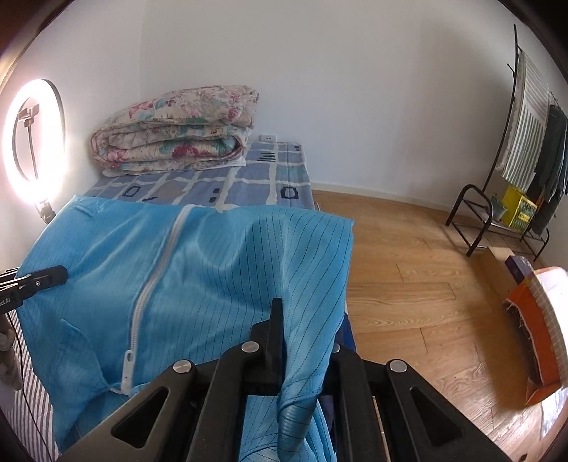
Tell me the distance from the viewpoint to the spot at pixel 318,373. 6.1 centimetres
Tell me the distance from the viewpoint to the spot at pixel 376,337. 63.9 centimetres
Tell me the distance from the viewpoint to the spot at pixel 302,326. 7.5 centimetres
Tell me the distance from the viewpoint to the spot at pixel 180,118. 60.0 centimetres
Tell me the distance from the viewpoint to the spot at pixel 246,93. 71.7 centimetres
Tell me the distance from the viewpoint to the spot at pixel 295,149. 102.6 centimetres
